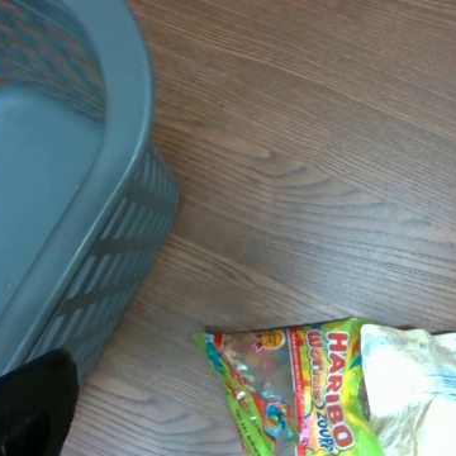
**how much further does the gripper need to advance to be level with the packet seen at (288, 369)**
220 mm

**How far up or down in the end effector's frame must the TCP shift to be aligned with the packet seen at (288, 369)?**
down 217 mm

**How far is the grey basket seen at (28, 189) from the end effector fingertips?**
443 mm

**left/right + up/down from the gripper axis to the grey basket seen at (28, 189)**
left 278 mm and down 79 mm

